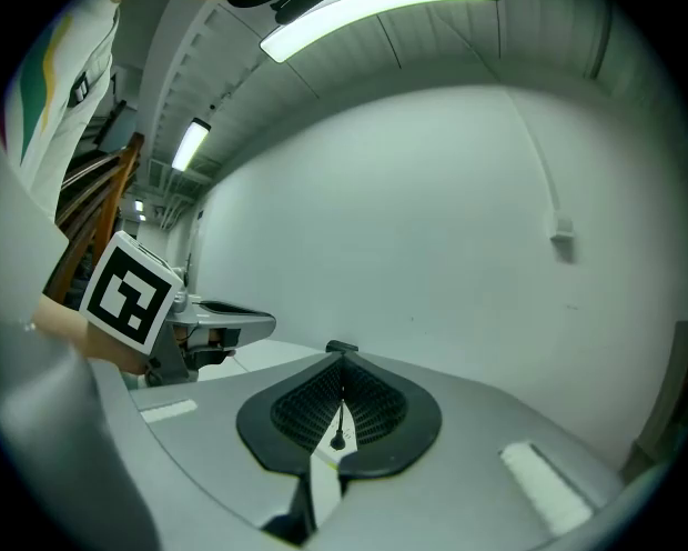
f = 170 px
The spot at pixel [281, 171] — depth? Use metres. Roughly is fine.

About 1.06 metres from the camera.

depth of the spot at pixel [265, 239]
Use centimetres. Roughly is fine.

Roughly 103 centimetres from the viewpoint.

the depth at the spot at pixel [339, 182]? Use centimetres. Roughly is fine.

It's about 78 centimetres away.

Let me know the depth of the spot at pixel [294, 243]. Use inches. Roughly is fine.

Estimated at 35 inches.

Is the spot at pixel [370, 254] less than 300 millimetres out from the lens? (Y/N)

N.

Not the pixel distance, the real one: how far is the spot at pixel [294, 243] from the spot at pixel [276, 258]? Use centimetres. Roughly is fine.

Approximately 16 centimetres.

